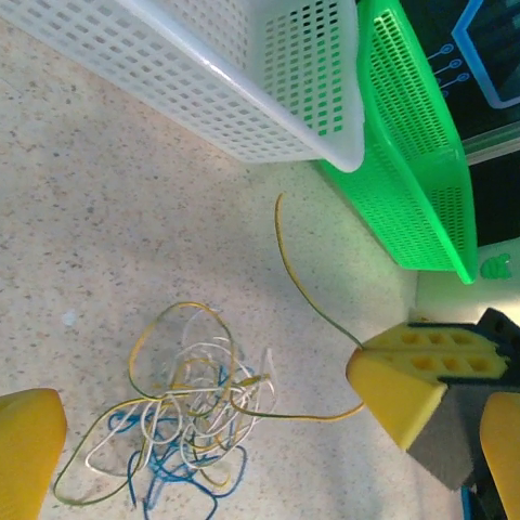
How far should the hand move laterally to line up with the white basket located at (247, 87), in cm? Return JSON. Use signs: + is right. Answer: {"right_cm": -1.5}
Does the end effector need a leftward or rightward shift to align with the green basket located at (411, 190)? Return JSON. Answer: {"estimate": "right"}
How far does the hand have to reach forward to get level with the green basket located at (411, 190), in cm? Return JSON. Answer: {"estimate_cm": 35.2}
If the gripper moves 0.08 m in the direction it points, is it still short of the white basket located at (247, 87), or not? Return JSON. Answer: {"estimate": true}
